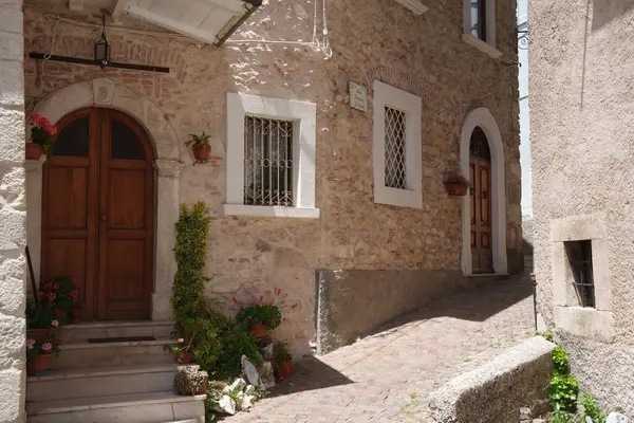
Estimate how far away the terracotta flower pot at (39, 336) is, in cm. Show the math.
Endpoints: (26, 333), (56, 333)
Real size ≈ 28.2 cm
Apparent size = 56 - 26 = 30 px
Focal length ≈ 730 px
Depth = focal length * real size / apparent size = 730 * 28.2 / 30 = 686.2 cm
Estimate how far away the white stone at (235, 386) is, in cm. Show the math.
Endpoints: (224, 393), (243, 379)
Real size ≈ 24.3 cm
Apparent size = sqrt((243 - 224)^2 + (393 - 379)^2) = 24 px
Depth = focal length * real size / apparent size = 730 * 24.3 / 24 = 739.1 cm
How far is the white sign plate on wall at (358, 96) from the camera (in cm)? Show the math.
Endpoints: (358, 83), (358, 110)
Real size ≈ 33.9 cm
Apparent size = 110 - 83 = 27 px
Depth = focal length * real size / apparent size = 730 * 33.9 / 27 = 916.6 cm
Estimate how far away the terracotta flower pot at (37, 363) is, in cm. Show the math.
Endpoints: (26, 368), (51, 359)
Real size ≈ 24.4 cm
Apparent size = sqrt((51 - 26)^2 + (368 - 359)^2) = 27 px
Depth = focal length * real size / apparent size = 730 * 24.4 / 27 = 659.7 cm
